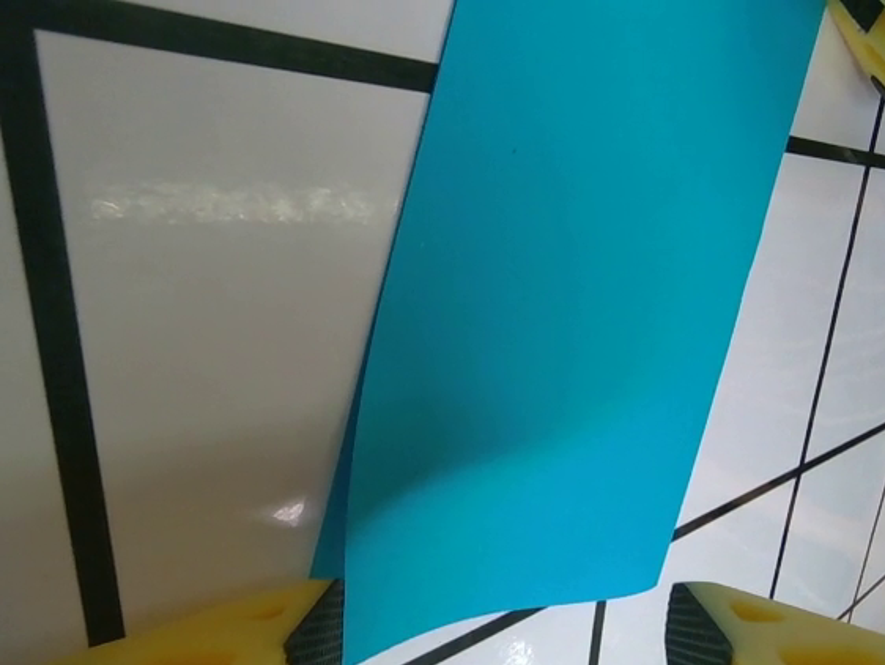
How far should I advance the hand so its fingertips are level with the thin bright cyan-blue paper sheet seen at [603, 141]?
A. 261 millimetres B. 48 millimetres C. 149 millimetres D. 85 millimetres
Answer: B.
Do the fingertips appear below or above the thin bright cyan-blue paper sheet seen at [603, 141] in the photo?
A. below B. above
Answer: A.
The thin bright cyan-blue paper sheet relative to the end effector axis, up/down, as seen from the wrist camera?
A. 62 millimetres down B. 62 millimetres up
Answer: B.
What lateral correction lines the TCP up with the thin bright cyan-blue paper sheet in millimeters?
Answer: 16 millimetres right
